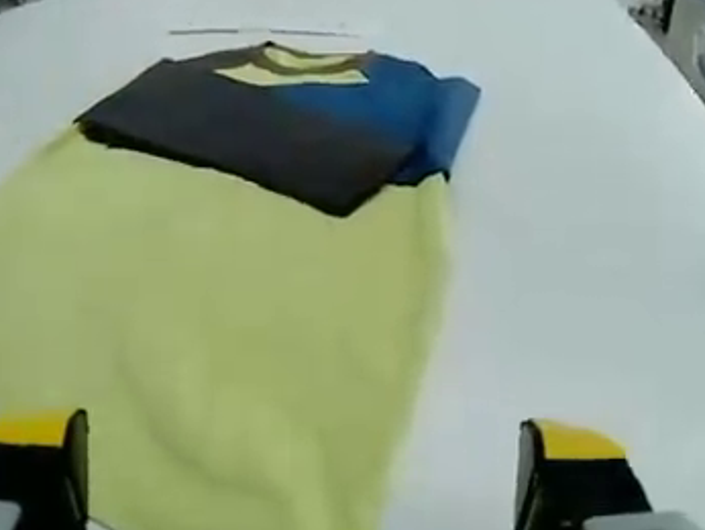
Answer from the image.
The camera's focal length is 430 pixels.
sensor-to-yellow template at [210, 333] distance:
19.6 cm
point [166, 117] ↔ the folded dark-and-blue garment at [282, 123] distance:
10.8 cm
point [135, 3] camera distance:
71.7 cm
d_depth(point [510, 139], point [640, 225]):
6.3 cm
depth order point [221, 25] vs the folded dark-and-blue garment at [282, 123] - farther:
Point [221, 25]
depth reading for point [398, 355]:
18.8 cm
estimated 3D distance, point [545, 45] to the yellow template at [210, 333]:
50.7 cm
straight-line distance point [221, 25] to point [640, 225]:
56.8 cm
